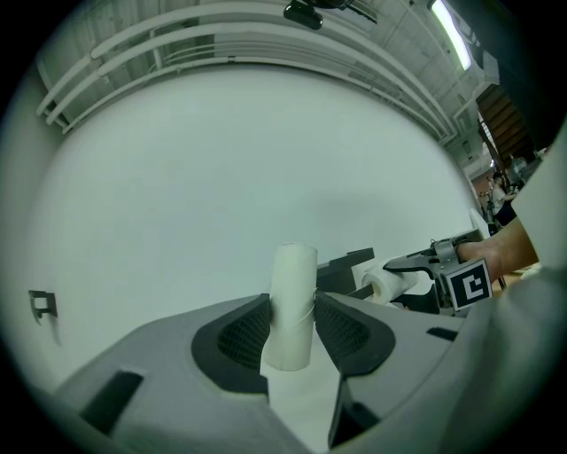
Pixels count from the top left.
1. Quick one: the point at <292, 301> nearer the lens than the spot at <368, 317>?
No.
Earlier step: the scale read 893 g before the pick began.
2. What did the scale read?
The scale read 893 g.
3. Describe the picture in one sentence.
A wide-angle view shows a gripper holding a white cylinder in front of a pale wall, with a hand and another gripper device at the right.
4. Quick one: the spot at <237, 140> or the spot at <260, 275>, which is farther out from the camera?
spot at <237, 140>
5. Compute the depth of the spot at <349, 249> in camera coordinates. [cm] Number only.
31.7
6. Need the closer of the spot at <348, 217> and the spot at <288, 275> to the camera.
spot at <288, 275>
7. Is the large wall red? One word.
No
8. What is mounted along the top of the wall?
Several white pipes run along the top of the wall.
